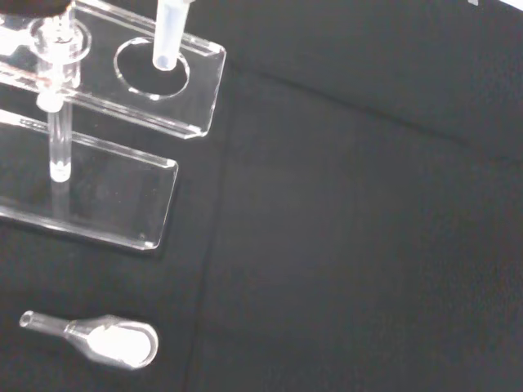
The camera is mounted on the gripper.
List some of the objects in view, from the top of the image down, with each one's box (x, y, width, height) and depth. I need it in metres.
- clear acrylic rack: [0, 0, 226, 250], 0.300 m
- clear glass tube: [47, 102, 25, 81], 0.375 m

